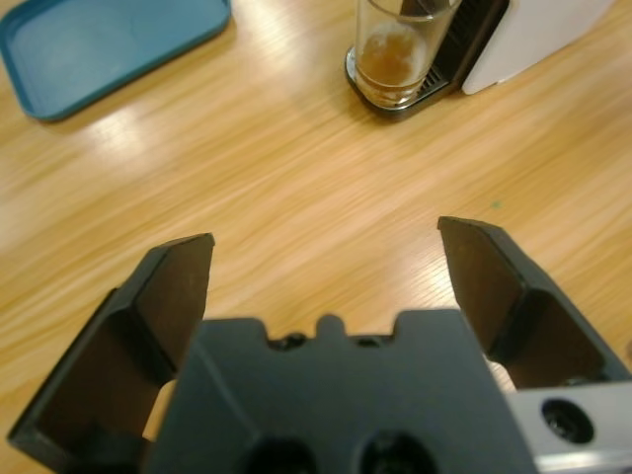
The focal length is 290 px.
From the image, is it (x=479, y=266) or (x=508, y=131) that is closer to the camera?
(x=479, y=266)

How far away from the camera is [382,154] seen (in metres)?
0.284

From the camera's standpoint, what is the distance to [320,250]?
0.267 meters

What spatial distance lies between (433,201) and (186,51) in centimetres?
29.5

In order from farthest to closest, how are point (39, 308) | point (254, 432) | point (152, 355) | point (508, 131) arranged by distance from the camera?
point (508, 131), point (39, 308), point (152, 355), point (254, 432)

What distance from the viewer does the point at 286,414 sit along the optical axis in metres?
0.043

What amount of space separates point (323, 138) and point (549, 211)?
22.5 centimetres

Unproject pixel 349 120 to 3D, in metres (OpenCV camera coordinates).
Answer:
(0.026, -0.134, 0.290)

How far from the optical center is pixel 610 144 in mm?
287

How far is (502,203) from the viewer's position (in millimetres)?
276

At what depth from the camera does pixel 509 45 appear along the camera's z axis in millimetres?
239

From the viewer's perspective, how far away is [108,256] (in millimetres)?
264

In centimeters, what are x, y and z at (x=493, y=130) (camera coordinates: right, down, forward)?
(16.9, -12.4, 28.9)

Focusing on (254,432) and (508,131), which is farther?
(508,131)

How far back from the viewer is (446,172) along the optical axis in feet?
0.922

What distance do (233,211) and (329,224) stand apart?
90mm

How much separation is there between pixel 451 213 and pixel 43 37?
473 millimetres

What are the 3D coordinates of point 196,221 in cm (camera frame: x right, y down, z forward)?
(-11.7, -3.2, 27.1)

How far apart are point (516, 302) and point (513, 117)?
0.301 meters

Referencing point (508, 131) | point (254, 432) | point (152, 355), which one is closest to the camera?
point (254, 432)

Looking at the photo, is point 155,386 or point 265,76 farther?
point 265,76

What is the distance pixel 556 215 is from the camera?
27.4 centimetres

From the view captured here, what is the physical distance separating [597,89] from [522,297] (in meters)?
0.379
